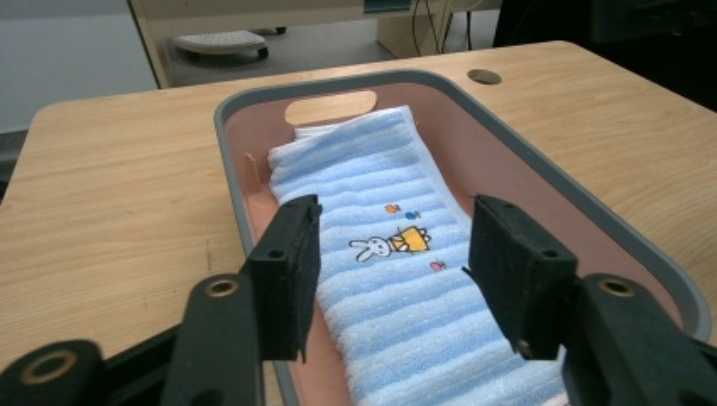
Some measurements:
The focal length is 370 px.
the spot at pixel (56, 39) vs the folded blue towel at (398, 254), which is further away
spot at pixel (56, 39)
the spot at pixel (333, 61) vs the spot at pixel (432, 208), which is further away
spot at pixel (333, 61)
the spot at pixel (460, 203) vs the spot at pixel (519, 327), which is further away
spot at pixel (460, 203)
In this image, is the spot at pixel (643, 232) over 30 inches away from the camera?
nope
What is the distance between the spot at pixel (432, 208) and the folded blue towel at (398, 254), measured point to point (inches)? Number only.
2
